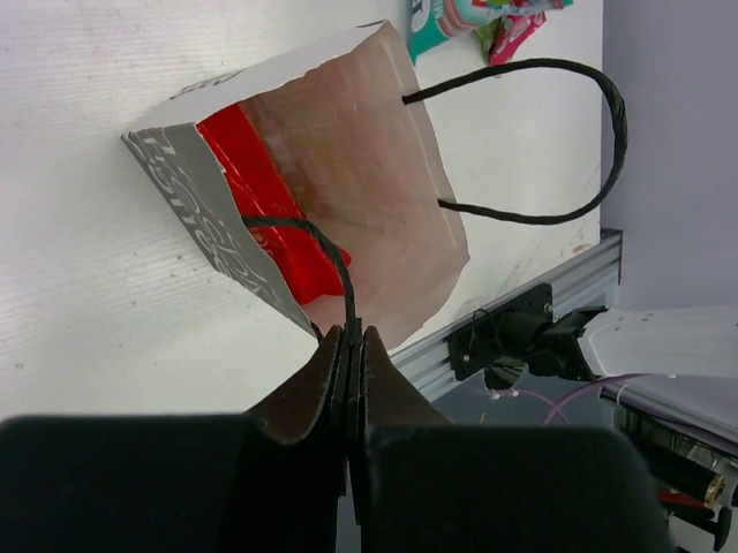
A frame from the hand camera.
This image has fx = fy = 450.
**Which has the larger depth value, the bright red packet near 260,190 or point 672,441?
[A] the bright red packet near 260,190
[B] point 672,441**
B

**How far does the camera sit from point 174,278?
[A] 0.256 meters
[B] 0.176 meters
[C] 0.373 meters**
C

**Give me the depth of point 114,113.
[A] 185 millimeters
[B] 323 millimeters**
B

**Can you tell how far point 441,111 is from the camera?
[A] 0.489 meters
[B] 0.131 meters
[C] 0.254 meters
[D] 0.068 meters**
A

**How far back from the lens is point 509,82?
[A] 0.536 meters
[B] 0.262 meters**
A

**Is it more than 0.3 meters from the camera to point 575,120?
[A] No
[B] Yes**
B

